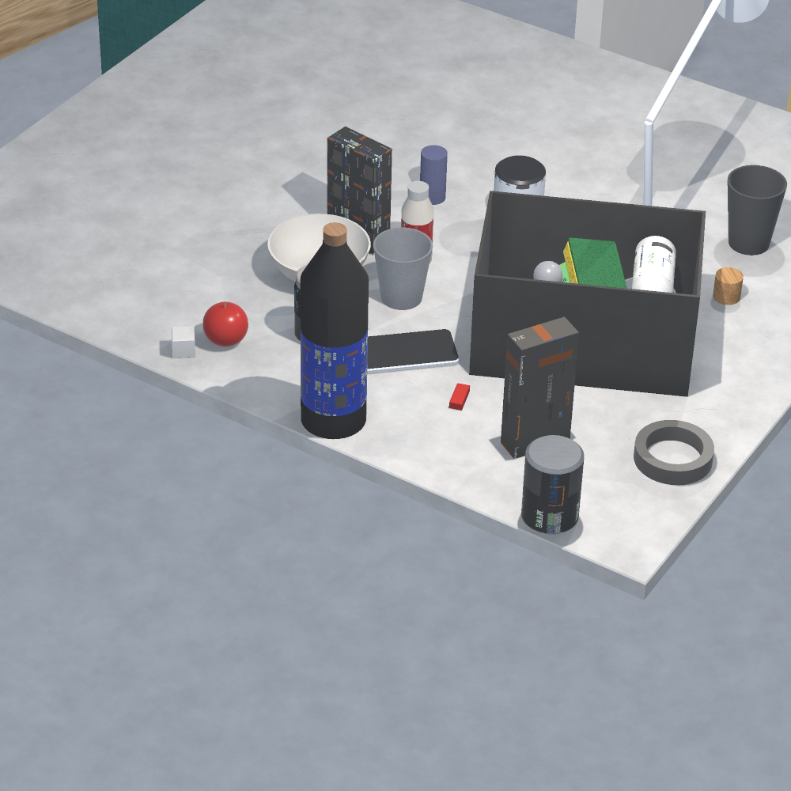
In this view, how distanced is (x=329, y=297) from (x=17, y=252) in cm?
65.7

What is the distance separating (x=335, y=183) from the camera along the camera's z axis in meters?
3.607

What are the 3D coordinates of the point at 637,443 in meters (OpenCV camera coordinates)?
(0.319, 0.063, 3.283)

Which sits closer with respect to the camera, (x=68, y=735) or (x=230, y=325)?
(x=230, y=325)

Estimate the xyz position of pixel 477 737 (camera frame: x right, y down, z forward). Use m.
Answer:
(0.132, 0.552, 4.026)

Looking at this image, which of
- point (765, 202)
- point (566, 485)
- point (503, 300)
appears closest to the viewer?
point (566, 485)

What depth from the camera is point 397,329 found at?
350.0 cm

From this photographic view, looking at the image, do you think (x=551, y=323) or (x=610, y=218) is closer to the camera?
(x=551, y=323)

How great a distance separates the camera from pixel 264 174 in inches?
149.18

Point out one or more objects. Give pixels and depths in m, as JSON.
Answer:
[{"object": "cup", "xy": [754, 207], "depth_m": 3.588}, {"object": "can", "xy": [552, 484], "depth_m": 3.119}]

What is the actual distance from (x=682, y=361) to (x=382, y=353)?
1.356ft

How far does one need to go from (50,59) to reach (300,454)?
1.466 m

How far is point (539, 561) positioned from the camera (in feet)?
14.272

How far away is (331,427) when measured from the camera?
3301mm

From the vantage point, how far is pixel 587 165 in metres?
3.826

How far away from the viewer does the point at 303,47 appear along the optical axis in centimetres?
407.5

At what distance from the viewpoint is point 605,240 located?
349.1 cm

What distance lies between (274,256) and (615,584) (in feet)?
2.427
